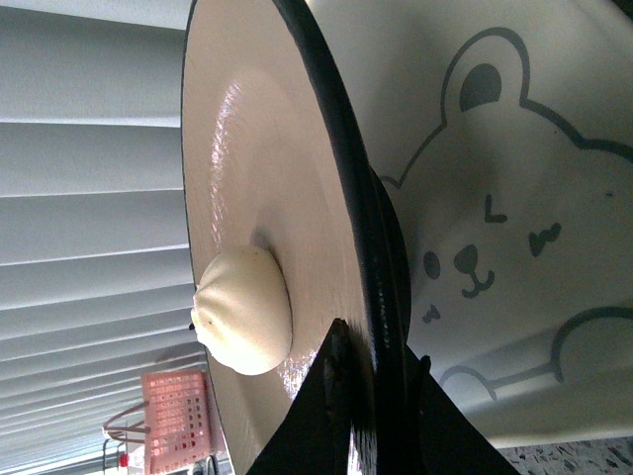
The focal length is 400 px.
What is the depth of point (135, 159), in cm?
45.2
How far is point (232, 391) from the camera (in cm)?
22.7
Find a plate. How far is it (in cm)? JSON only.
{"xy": [247, 178], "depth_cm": 18.6}
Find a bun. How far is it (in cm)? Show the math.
Position in the image: (243, 311)
Edges: (225, 250), (257, 374)
Apparent span = √((257 - 225)² + (374 - 250)²) = 128 px
Actual span ≈ 5.4 cm
Depth = focal length · actual span / apparent span = 400 · 5.4 / 128 = 16.9 cm
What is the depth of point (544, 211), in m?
0.10
